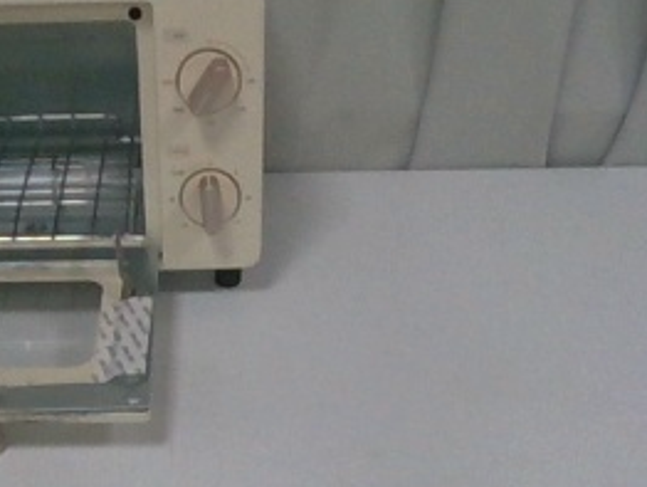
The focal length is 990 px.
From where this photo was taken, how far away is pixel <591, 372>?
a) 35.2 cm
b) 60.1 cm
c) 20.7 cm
b) 60.1 cm
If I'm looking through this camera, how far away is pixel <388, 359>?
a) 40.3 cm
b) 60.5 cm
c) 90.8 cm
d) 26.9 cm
b) 60.5 cm
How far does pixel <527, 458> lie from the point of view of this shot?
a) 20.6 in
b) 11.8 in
a) 20.6 in
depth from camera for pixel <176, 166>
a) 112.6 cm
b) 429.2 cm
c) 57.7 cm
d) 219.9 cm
c) 57.7 cm
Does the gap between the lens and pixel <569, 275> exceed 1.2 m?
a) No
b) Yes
a) No
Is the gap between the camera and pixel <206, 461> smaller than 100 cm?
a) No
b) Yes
b) Yes
